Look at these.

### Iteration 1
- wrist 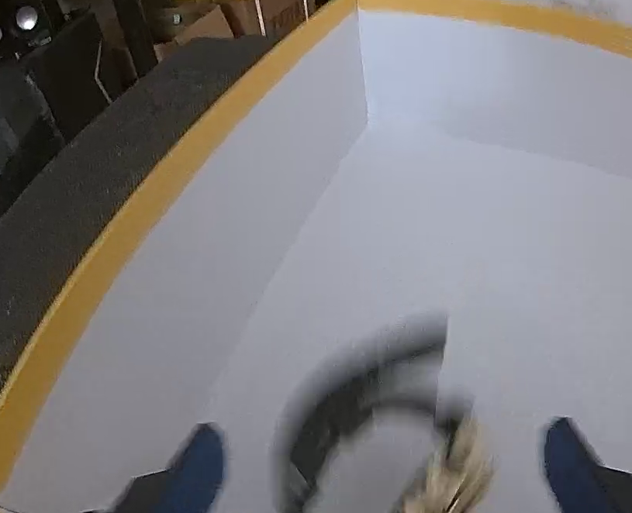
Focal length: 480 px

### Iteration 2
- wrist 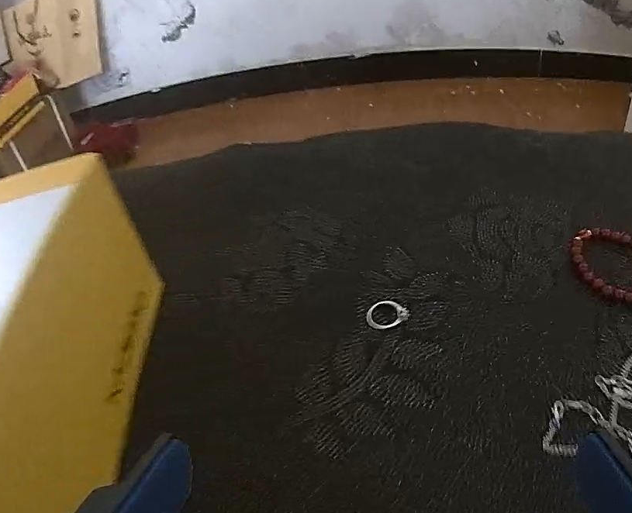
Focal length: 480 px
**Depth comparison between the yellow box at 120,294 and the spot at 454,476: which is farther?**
The yellow box at 120,294

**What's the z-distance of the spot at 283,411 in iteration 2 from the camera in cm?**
Roughly 23.5 cm

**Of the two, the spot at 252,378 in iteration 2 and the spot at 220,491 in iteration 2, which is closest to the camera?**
The spot at 220,491 in iteration 2

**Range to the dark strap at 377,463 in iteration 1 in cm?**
Roughly 18.4 cm

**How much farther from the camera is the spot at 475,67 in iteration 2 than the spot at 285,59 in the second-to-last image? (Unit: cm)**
121.9 cm

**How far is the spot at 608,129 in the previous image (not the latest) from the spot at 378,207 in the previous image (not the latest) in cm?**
Roughly 15.2 cm

